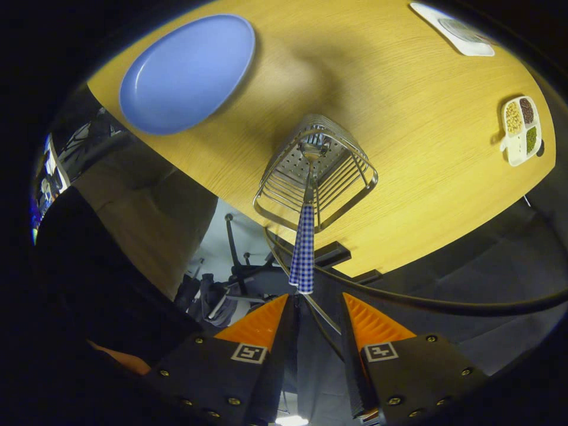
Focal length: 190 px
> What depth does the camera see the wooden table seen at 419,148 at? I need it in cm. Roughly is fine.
I'd say 19 centimetres.
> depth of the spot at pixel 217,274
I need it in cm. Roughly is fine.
Depth: 174 centimetres.
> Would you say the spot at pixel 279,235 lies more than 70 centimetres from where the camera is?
No.
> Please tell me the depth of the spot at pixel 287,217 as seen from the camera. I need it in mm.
That's 316 millimetres.
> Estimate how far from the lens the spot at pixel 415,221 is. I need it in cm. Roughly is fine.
That's 28 centimetres.
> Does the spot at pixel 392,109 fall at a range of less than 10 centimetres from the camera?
No.
